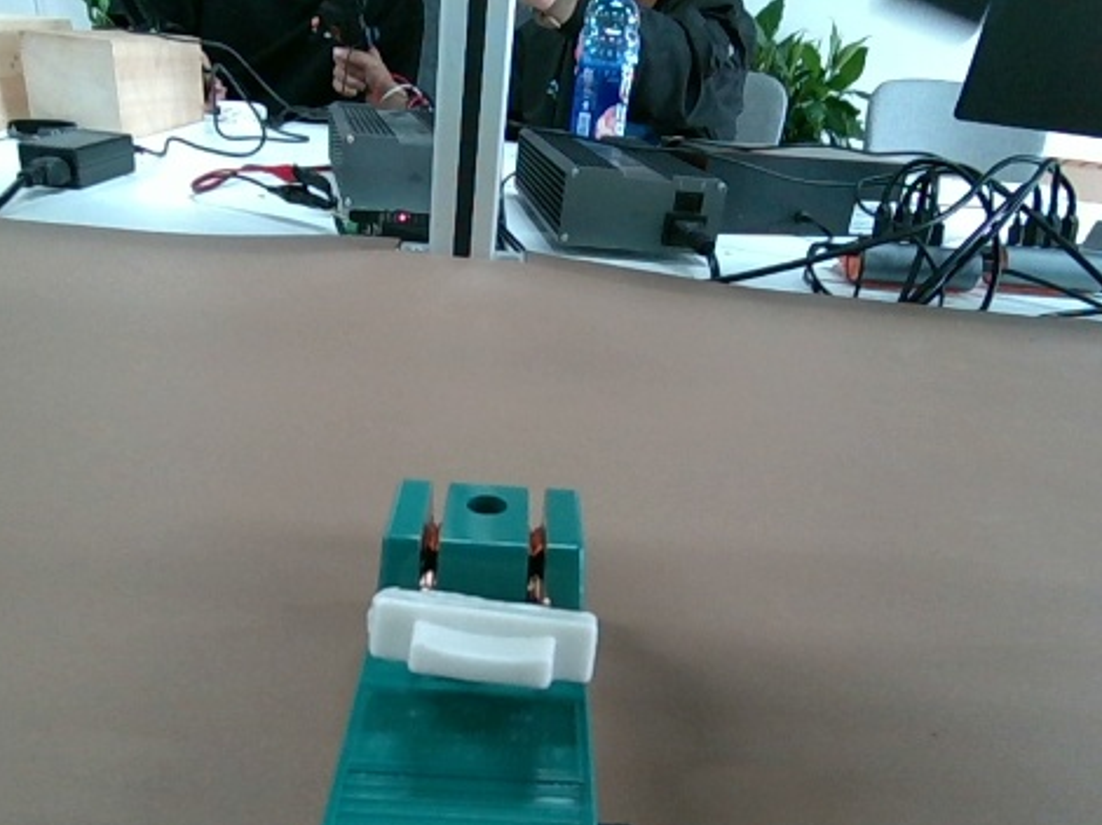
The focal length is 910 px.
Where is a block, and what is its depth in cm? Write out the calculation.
Position in the image: (99, 78)
Endpoints: (26, 83), (200, 83)
Size in the image = 200 - 26 = 174 px
Physical size: about 17.3 cm
Depth = focal length * physical size / size in the image = 910 * 17.3 / 174 = 90.5 cm
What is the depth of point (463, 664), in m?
0.138
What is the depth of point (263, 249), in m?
0.551
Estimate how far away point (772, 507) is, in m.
0.307
